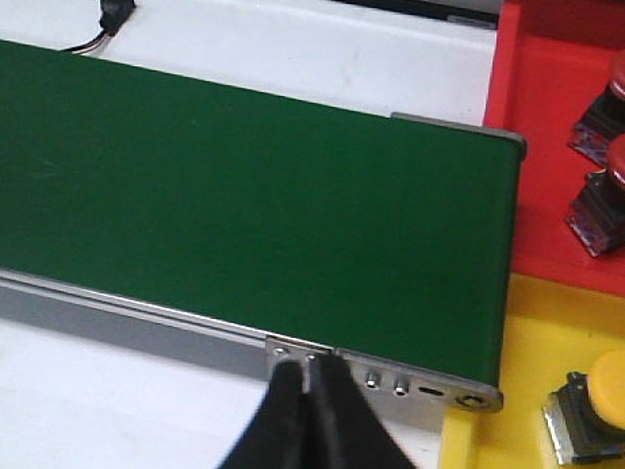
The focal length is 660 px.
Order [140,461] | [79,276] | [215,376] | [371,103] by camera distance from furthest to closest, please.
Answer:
[371,103], [215,376], [140,461], [79,276]

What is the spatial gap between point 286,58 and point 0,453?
0.329 meters

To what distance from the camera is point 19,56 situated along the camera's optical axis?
16.02 inches

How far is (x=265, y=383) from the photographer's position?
1.239 feet

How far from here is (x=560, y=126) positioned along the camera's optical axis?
1.554 feet

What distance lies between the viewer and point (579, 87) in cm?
49.4

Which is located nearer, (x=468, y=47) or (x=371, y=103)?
(x=371, y=103)

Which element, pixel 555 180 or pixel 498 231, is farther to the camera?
pixel 555 180

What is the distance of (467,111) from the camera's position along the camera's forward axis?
48.5 cm

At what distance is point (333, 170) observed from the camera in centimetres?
36.7

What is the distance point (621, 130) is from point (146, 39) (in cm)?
35.0

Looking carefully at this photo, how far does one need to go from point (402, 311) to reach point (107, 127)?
7.73 inches

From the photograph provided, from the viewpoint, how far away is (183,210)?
351 millimetres

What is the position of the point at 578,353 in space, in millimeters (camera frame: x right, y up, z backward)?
(151, -68, -384)

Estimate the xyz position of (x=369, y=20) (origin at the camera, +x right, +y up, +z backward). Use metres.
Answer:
(0.046, 0.171, -0.535)

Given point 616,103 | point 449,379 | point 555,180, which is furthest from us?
point 555,180

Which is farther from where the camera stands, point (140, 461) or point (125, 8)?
point (125, 8)

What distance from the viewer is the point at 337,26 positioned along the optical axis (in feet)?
1.743

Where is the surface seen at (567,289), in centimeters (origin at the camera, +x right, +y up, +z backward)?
(14.3, -3.1, -37.7)

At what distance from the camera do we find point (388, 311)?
323 mm

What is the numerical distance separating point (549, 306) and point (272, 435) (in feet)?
1.089

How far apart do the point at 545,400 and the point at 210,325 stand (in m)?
0.190

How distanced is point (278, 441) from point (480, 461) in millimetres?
297
